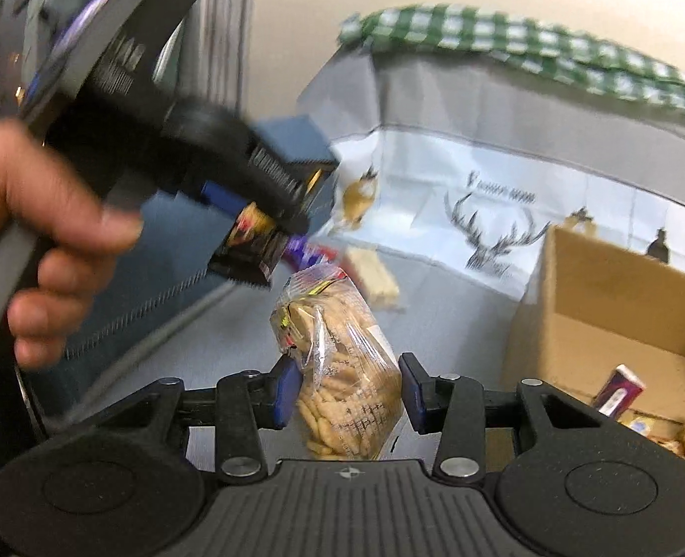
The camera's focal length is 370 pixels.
In camera coordinates, the spot at pixel [73, 146] has a depth of 10.9 cm.
From the spot at pixel [73, 146] to the spot at pixel [330, 321] it is 12.1 cm.
Between the spot at pixel [115, 1] and the spot at pixel [370, 183], the greater distance from the camera belongs to the spot at pixel [370, 183].
Measured from the camera, the farther of the spot at pixel [526, 394] and the spot at pixel [318, 405] is the spot at pixel [318, 405].
Along the camera's viewing axis, the spot at pixel [594, 309] is 37.4 cm out.
The spot at pixel [330, 321] appears at a camera distance of 13.2 cm.
The straight-line distance between the spot at pixel [370, 183] and the spot at pixel [318, 405] is 56.9 cm.
In the real scene, the spot at pixel [115, 1] and the spot at pixel [526, 394] are separated by 16.9 cm, point to point.
